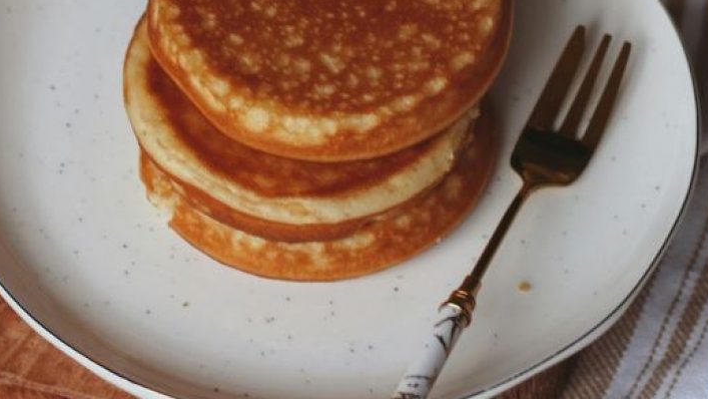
open gripper how much for the fork tines in cm? Roughly is fine. Just the number. -> 2
Estimate, in the real 3D scene, the distance from the fork tines @ column 582, row 91 to the pancake @ column 327, row 13. Use cm. Roughly is fine. Just the number. -> 8
The pancake @ column 327, row 13 is how far from the camera in cm? Roughly is fine. Just the number. -> 62
